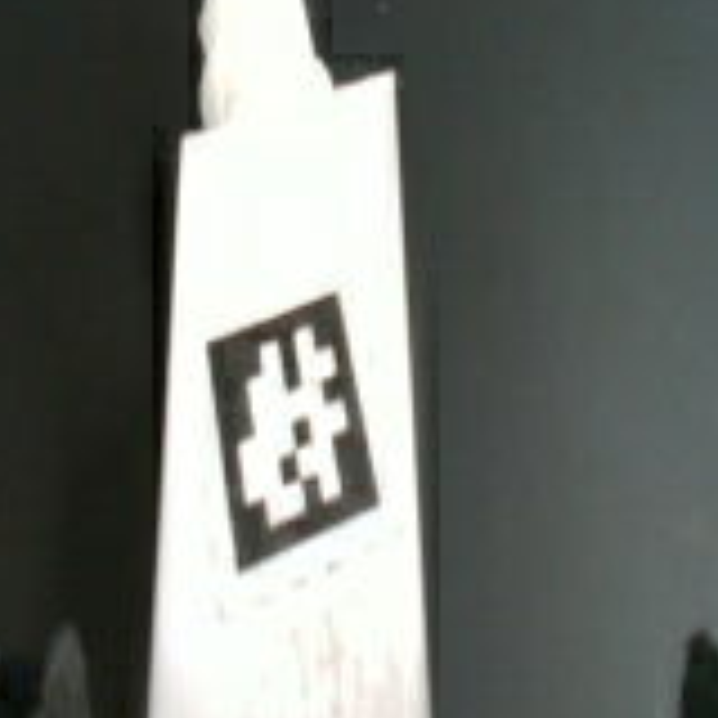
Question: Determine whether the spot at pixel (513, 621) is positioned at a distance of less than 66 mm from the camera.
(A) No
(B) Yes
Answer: A

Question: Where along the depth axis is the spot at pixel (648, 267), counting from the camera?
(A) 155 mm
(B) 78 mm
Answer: A

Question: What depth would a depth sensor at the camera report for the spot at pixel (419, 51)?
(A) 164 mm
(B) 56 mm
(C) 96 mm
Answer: A

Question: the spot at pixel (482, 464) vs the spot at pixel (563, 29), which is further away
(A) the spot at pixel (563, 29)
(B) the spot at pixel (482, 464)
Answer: A

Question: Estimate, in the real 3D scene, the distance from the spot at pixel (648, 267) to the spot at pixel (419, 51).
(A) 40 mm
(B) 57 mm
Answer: B

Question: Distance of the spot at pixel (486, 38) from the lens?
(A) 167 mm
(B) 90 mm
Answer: A

